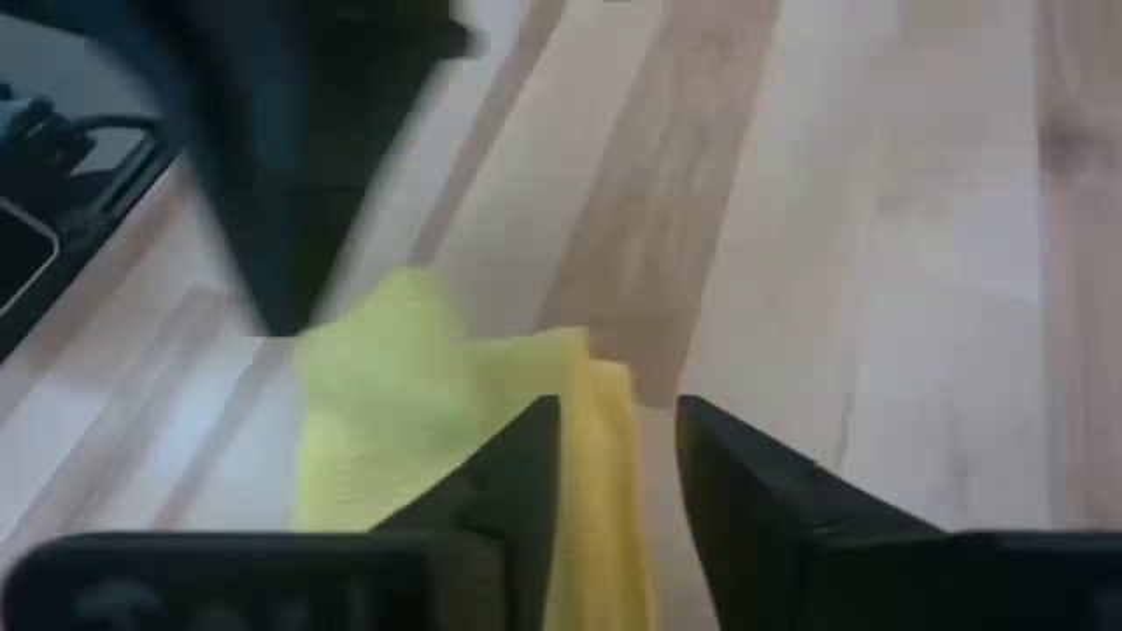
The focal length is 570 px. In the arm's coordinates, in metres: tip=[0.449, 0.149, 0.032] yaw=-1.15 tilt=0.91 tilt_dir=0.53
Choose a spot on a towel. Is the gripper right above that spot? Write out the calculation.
Towel: pixel (605, 510)
Spot straight below the gripper: (626, 475)
Gap right in the picture: about -0.006 m
Gap up in the picture: about -0.008 m
Picture right, in the arm's axes = (cos(yaw), sin(yaw)) = (cos(-1.15), sin(-1.15)) = (0.408, -0.913)
Picture up, in the arm's axes = (-sin(yaw), cos(yaw)) = (0.913, 0.408)
Move = gap right * picture right + gap up * picture up = -0.006 * (0.408, -0.913) + (-0.008) * (0.913, 0.408) = (-0.010, 0.002) m
Goal = tip + move = (0.449, 0.149) + (-0.010, 0.002) = (0.439, 0.151) m
Length of the move = sqrt((-0.010)^2 + 0.002^2) = 0.010 m
Lined up (within 0.02 m)? 0.010 < 0.02, so yes
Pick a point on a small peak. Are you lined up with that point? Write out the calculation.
Small peak: pixel (412, 307)
Spot straight below the gripper: (626, 475)
Gap right in the picture: about -0.064 m
Gap up in the picture: about 0.055 m
Picture right, in the arm's axes = (cos(yaw), sin(yaw)) = (cos(-1.15), sin(-1.15)) = (0.408, -0.913)
Picture up, in the arm's axes = (-sin(yaw), cos(yaw)) = (0.913, 0.408)
Move = gap right * picture right + gap up * picture up = -0.064 * (0.408, -0.913) + 0.055 * (0.913, 0.408) = (0.024, 0.081) m
Goal = tip + move = (0.449, 0.149) + (0.024, 0.081) = (0.473, 0.230) m
Length of the move = sqrt(0.024^2 + 0.081^2) = 0.084 m
Lined up (within 0.02 m)? 0.084 >= 0.02, so no
